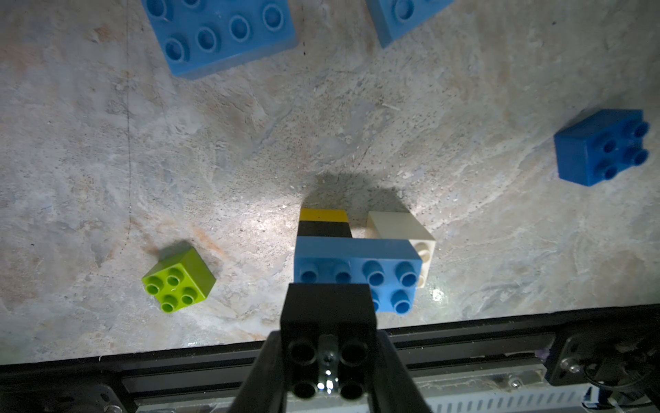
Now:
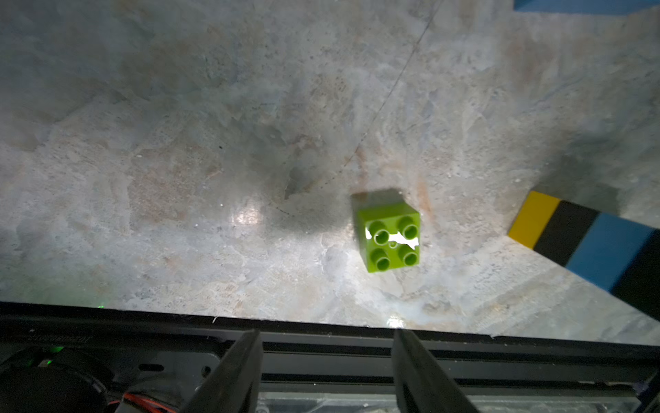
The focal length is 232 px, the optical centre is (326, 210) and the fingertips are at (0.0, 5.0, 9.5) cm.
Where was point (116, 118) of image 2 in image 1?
out of view
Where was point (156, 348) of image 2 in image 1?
[65, 385]
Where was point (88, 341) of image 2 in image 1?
[19, 388]
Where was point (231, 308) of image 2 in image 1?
[108, 349]
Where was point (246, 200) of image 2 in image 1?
[72, 274]
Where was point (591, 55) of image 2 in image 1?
[288, 88]
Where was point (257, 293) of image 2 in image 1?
[120, 335]
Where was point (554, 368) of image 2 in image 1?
[425, 350]
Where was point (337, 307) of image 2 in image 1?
[188, 334]
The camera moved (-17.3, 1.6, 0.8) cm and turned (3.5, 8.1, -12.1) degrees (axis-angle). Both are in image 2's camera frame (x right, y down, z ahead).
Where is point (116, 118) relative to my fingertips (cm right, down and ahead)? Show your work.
In image 1: out of view, so can't triangulate
Estimated depth ≈ 11.4 cm
Right of the camera ≈ -10.4 cm
Down from the camera ≈ -4.2 cm
Offset = (right, down, depth) − fingertips = (-10.4, -4.2, 11.4) − (0.0, 5.0, 9.5) = (-10.4, -9.2, 1.9) cm
Would closing now pinch that exact spot? no
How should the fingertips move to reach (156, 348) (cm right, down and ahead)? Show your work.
In image 1: (65, 385)
Lens distortion: small
Without the rotation = (65, 385) rotated by (-3.5, -8.1, 12.1) degrees = (-86, 371)
Parallax in x = -86 − 156 = -242 px
Pixels from centre = -86 − 326 = -412 px
Depth = (focal length × move right − pixels from centre × move ahead) ÷ parallax = (232 × (-17.3) − (-412) × 0.8) ÷ (-242) = (-4013.6 − (-329.6)) ÷ (-242) = -3684 ÷ (-242) = 15.2 cm
Right of the camera ≈ -11.1 cm
Down from the camera ≈ 8.5 cm
Offset = (right, down, depth) − fingertips = (-11.1, 8.5, 15.2) − (0.0, 5.0, 9.5) = (-11.1, 3.5, 5.7) cm
Would closing now pinch that exact spot? no
